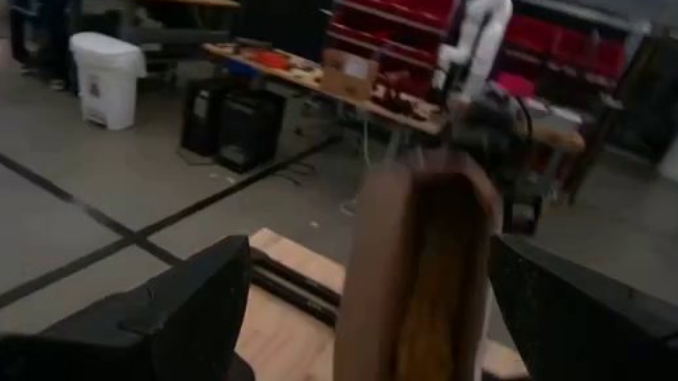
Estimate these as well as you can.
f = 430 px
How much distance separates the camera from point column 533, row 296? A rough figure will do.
0.1m.

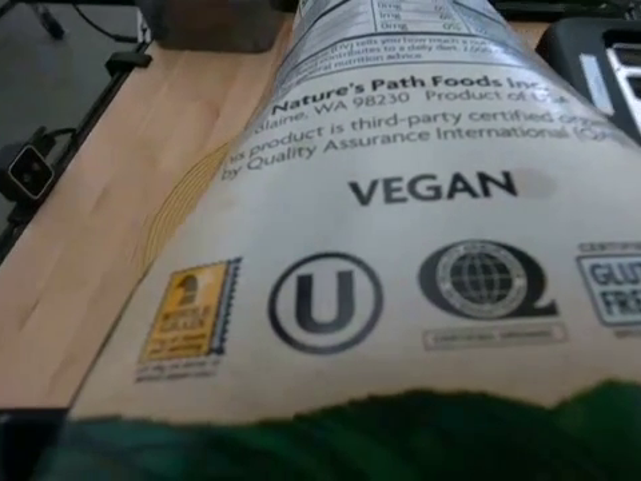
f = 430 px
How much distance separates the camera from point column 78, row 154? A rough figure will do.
0.5m.

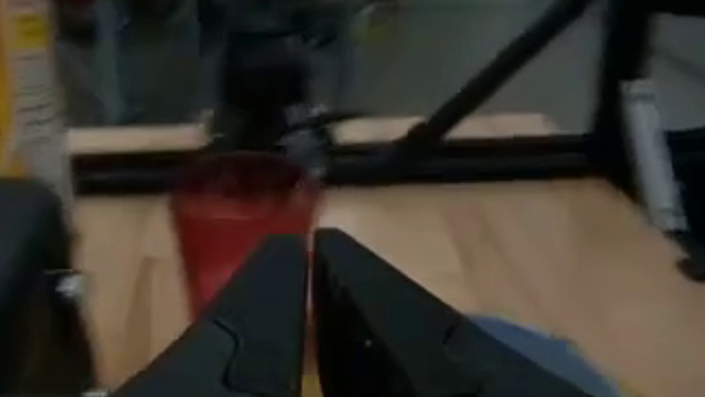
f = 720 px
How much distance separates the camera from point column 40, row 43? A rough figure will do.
0.5m.

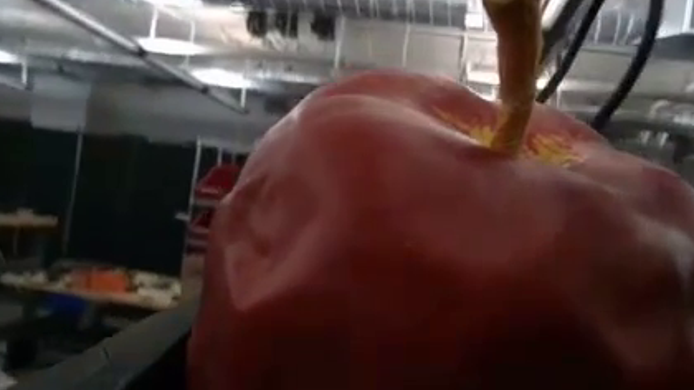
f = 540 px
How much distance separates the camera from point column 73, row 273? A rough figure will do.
3.1m.

